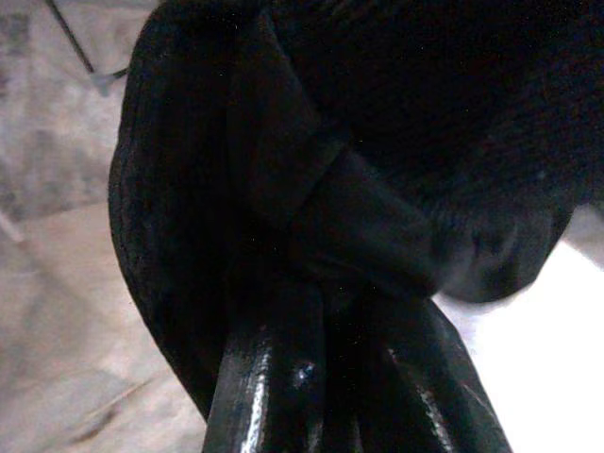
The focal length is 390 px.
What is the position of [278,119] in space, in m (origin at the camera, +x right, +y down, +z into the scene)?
(-0.004, -0.017, 0.062)

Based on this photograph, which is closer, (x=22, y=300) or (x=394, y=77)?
(x=394, y=77)

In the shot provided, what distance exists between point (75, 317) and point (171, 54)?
0.903 metres

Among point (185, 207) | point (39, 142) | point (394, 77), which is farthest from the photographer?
point (39, 142)

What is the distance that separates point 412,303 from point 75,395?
2.878 feet

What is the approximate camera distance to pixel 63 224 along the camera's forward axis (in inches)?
35.60

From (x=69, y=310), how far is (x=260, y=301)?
921 millimetres

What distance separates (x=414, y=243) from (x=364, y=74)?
0.028 meters

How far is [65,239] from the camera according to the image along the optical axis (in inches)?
34.97

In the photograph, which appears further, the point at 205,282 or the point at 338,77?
the point at 205,282

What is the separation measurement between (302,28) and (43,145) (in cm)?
119.6

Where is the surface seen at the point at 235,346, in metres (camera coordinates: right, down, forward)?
(-0.011, 0.020, 0.063)

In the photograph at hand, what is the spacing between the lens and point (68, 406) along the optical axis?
731 mm

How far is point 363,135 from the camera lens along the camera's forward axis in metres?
0.060

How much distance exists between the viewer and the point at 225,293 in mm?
81

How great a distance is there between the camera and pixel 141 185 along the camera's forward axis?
84mm

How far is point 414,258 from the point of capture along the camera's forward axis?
2.51 inches

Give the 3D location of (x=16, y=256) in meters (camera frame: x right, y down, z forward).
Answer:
(-0.657, 0.065, 0.868)

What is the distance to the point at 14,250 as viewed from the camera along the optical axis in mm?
873

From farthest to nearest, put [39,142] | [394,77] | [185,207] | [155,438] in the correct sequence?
1. [39,142]
2. [155,438]
3. [185,207]
4. [394,77]

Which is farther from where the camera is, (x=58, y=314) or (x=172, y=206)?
(x=58, y=314)

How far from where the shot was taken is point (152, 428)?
70.8cm

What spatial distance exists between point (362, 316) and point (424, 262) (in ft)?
0.047
